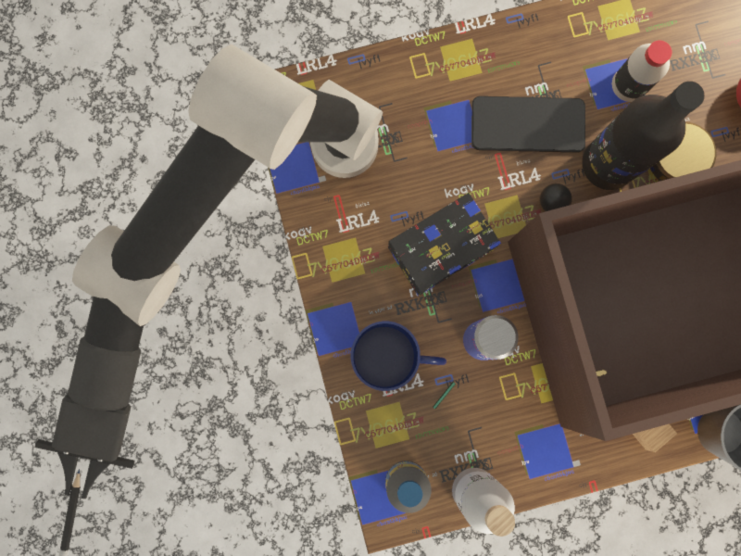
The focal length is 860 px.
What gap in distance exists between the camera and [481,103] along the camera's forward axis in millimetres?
1188

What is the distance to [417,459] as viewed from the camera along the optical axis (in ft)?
3.763

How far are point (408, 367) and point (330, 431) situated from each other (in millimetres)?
677

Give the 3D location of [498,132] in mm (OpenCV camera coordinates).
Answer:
(177, -202, 1184)

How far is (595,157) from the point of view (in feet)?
3.681

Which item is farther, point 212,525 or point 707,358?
point 212,525

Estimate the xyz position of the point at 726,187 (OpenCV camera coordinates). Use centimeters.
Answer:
(46.8, -11.9, 112.5)

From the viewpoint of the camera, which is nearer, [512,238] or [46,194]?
[512,238]

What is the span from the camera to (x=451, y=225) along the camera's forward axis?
1.114 meters

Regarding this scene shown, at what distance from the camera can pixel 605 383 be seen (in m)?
1.155

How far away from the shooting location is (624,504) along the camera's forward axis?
177.4 cm

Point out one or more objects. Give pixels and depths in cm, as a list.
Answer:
- bottle (642, 70): 110.2 cm

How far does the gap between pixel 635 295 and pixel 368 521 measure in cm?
47.3

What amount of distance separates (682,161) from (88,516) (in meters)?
1.344

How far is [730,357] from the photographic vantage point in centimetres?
115.8

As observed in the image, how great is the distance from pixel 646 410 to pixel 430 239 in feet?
1.109

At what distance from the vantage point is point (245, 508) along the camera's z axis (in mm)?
1772

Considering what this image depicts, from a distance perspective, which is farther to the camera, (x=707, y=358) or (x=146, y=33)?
(x=146, y=33)
